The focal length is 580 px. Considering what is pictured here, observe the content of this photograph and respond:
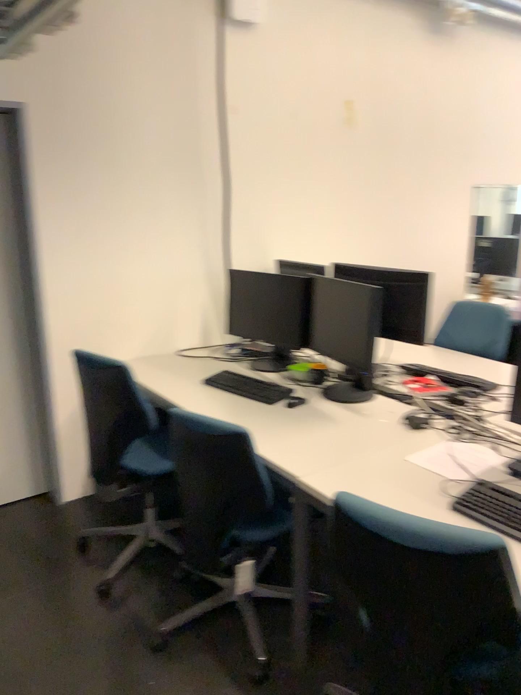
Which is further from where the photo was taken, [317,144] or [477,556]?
[317,144]

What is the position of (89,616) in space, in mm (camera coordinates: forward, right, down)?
(2268, -666, 1083)

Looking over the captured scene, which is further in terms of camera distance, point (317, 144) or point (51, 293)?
point (317, 144)

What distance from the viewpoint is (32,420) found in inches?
124

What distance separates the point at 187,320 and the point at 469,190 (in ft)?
8.54

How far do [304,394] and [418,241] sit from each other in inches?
87.1

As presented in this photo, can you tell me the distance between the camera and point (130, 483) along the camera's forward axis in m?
2.55

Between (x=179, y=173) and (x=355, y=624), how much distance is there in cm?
233

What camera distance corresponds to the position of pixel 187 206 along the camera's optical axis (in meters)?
3.19

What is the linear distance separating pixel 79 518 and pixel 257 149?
2263 mm

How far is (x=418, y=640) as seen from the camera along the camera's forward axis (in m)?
1.23

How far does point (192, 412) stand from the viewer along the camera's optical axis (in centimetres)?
237

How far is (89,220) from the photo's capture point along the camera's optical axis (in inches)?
114

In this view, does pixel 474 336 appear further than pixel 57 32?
Yes

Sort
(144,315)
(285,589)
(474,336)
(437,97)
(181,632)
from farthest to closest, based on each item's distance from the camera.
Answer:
(437,97) → (474,336) → (144,315) → (285,589) → (181,632)

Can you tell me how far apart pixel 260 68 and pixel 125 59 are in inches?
32.4

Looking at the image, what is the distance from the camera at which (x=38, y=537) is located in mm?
2789

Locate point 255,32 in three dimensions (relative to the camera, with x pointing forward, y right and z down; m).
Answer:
(3.22, -0.02, -1.71)

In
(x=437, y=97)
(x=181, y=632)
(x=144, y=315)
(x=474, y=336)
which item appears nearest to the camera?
(x=181, y=632)

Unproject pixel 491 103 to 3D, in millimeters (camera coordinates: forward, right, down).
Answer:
(4469, 1791, -1828)

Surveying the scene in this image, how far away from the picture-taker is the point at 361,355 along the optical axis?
2439mm

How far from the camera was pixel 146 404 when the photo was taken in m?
2.41

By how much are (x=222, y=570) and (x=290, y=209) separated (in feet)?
7.22
